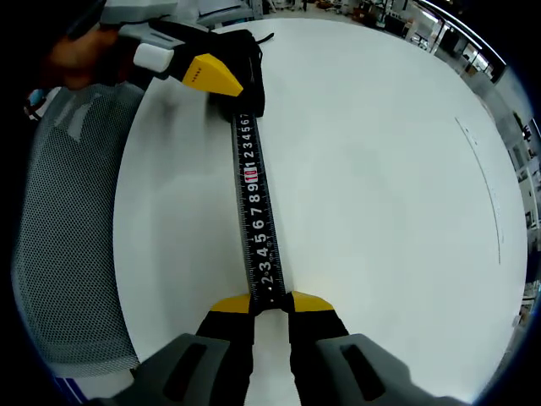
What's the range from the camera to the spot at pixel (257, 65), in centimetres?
11.6 centimetres
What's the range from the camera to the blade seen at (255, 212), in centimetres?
12.6 centimetres
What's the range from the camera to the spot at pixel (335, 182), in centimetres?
14.8 centimetres
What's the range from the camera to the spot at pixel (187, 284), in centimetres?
13.1 centimetres
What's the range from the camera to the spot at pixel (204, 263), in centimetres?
13.5 centimetres
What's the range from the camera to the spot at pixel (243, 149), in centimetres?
13.9 centimetres
